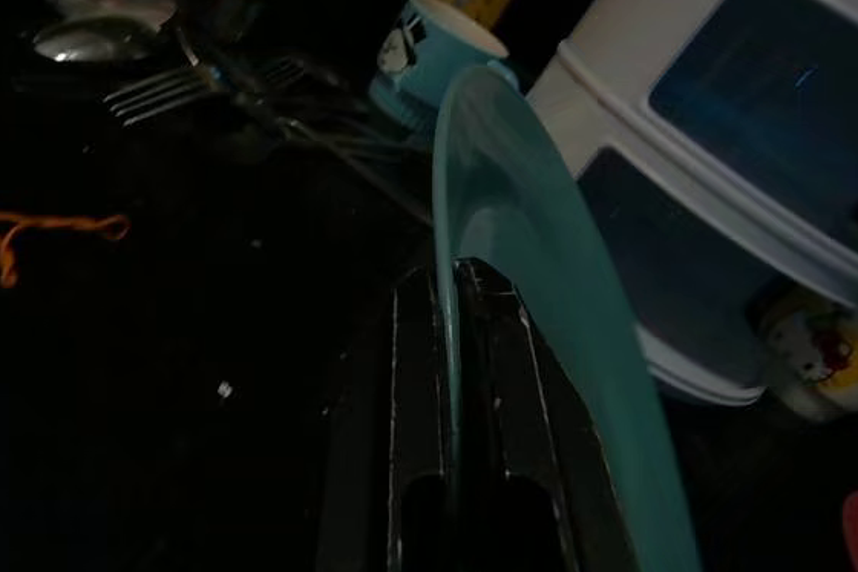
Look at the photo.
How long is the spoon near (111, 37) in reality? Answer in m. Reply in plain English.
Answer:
Probably 0.066m.
